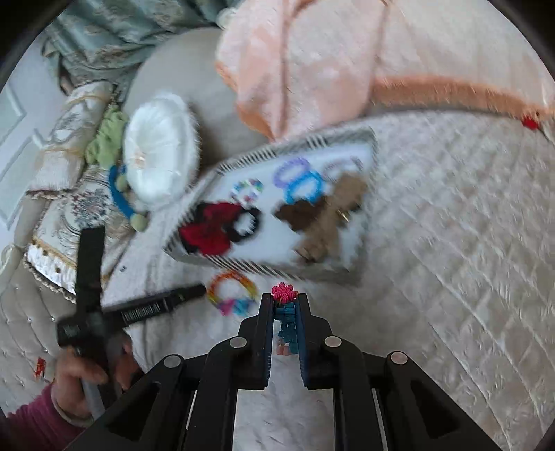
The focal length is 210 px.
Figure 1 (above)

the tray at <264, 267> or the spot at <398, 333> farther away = the tray at <264, 267>
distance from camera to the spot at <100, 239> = 0.15m
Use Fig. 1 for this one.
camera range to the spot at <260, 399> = 0.15m
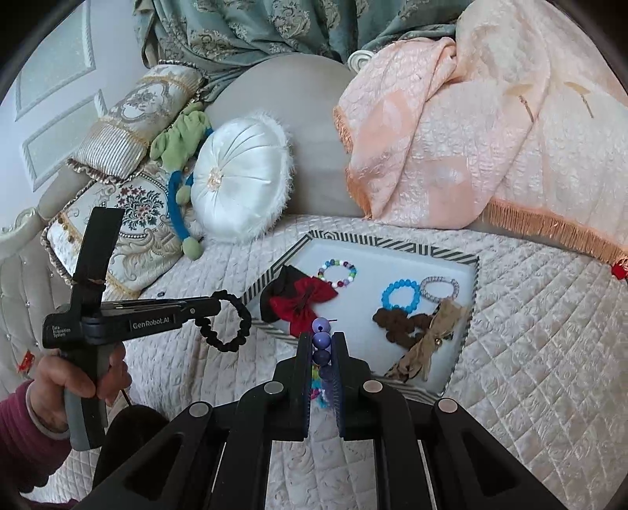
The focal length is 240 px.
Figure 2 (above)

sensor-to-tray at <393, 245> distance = 0.39m
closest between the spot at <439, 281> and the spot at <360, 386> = the spot at <360, 386>
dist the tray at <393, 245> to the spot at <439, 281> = 0.10m
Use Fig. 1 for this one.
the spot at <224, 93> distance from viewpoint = 0.45m
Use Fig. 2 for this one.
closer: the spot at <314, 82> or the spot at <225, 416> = the spot at <225, 416>
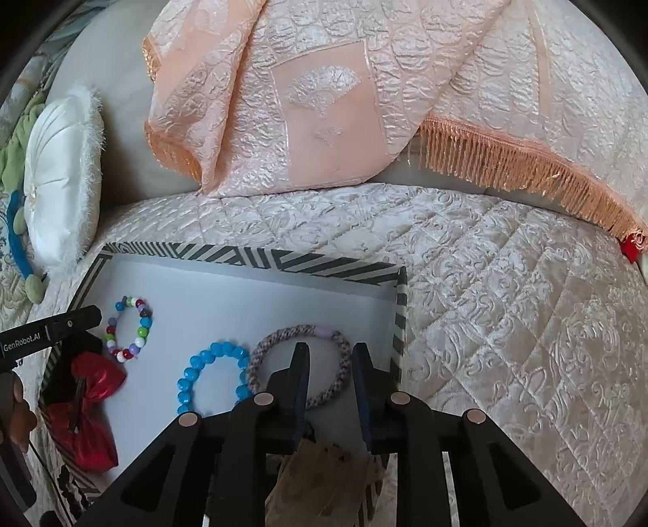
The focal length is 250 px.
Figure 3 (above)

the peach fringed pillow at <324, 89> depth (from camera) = 0.16m
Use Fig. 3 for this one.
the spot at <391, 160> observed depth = 0.20m
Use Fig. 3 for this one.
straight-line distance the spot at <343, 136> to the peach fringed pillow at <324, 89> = 0.05m
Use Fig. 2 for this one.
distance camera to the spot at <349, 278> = 0.39m
